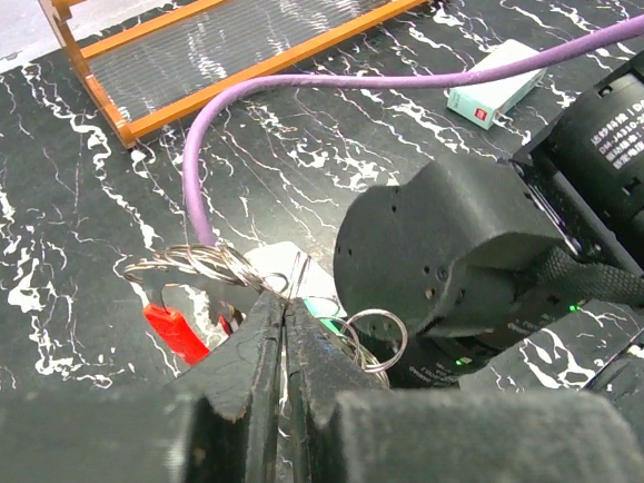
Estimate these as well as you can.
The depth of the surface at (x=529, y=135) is 53.4 cm.
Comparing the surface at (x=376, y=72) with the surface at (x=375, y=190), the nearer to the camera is the surface at (x=375, y=190).
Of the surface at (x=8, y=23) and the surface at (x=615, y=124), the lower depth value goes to the surface at (x=615, y=124).
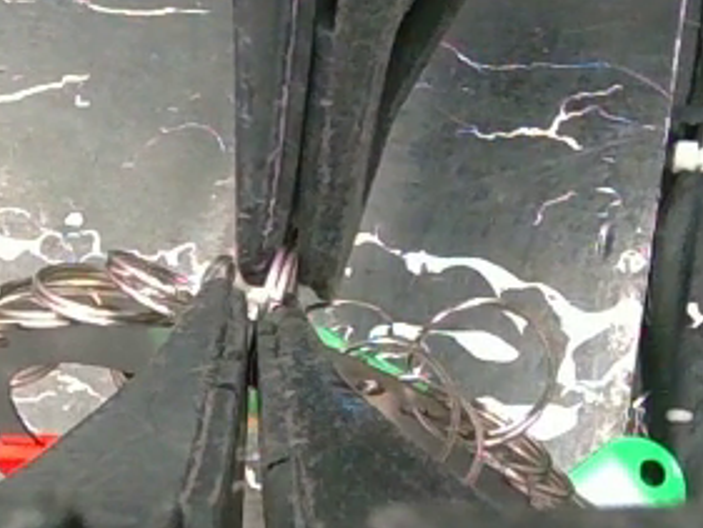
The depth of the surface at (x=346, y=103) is 12.8 cm.
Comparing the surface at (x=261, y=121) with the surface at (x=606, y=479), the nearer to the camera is the surface at (x=261, y=121).
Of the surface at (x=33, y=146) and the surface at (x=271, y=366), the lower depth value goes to the surface at (x=271, y=366).
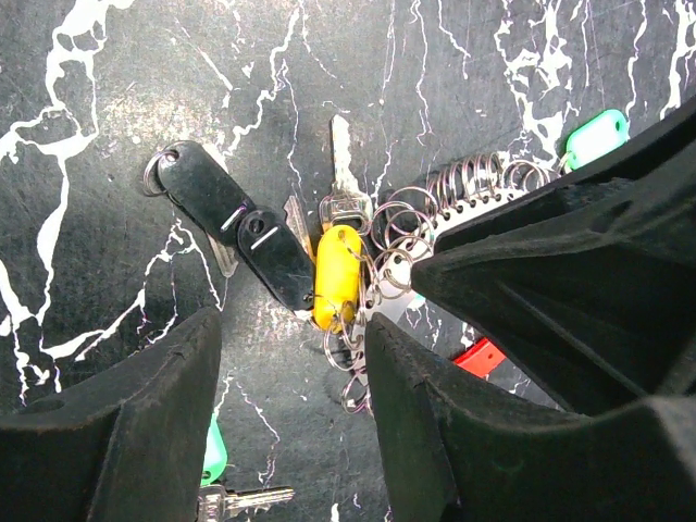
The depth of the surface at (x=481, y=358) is 25.4 cm.
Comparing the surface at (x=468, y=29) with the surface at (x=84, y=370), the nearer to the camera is the surface at (x=84, y=370).
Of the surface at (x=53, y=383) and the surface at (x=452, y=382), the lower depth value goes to the surface at (x=452, y=382).
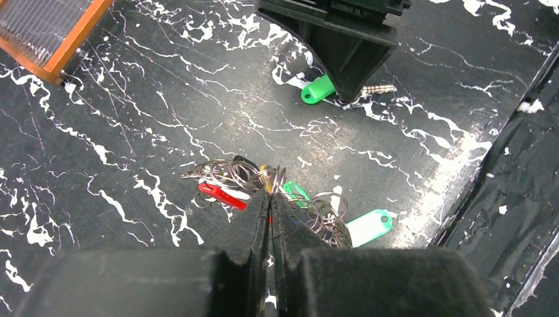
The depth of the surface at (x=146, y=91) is 34.2 cm.
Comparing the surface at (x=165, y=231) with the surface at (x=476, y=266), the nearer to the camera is the surface at (x=476, y=266).
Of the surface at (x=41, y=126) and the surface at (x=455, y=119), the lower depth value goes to the surface at (x=455, y=119).
